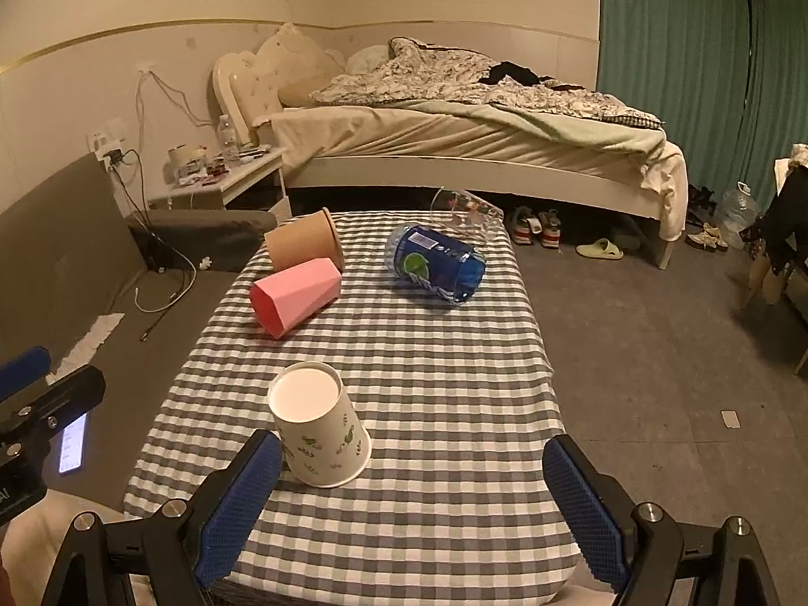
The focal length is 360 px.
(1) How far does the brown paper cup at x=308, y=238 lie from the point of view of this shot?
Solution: 41.4 cm
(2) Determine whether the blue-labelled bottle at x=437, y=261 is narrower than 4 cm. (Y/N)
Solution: N
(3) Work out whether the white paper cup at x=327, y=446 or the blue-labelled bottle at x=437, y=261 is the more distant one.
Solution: the blue-labelled bottle
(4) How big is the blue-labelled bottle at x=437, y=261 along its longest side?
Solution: 12.2 cm
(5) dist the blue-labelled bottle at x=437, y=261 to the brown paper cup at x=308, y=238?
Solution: 16.1 cm
